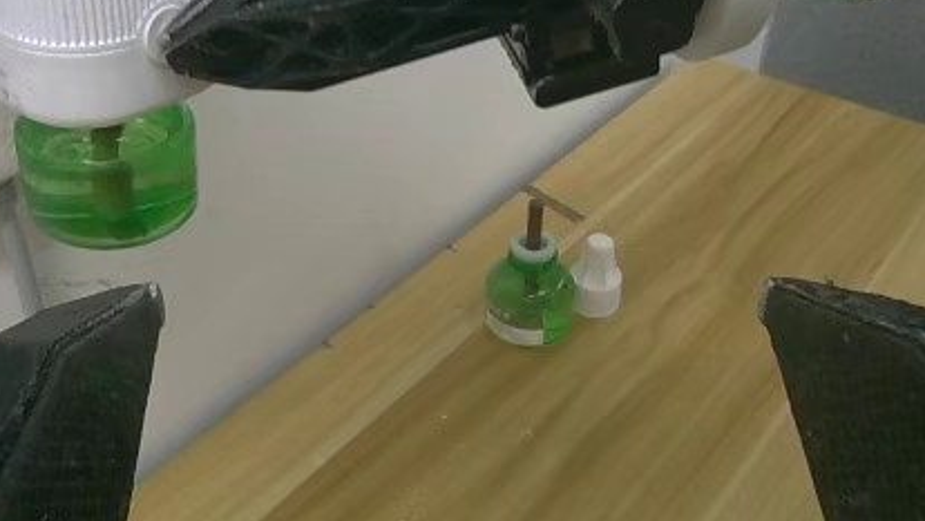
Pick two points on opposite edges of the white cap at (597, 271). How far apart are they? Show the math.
Actual size ~ 4.2 cm
Opposite edges: (597, 233), (597, 318)
Apparent size = 318 - 233 = 85 px
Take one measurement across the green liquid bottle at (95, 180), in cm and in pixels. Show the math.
Actual size ~ 3.9 cm
Opposite edges: (22, 188), (198, 171)
Apparent size = sqrt((198 - 22)**2 + (188 - 171)**2) = 177 px
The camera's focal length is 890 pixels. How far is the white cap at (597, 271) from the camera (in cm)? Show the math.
Depth = focal length * actual size / apparent size = 890 * 4.2 / 85 = 44.0 cm
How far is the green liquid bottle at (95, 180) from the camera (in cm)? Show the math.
Depth = focal length * actual size / apparent size = 890 * 3.9 / 177 = 19.6 cm
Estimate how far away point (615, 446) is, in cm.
37.8
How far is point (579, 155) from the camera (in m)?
0.556
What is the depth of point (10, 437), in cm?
6.6
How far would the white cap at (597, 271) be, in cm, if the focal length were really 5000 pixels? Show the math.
Depth = focal length * actual size / apparent size = 5000 * 4.2 / 85 = 247.1 cm
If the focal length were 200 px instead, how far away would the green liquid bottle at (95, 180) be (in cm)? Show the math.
Depth = focal length * actual size / apparent size = 200 * 3.9 / 177 = 4.4 cm
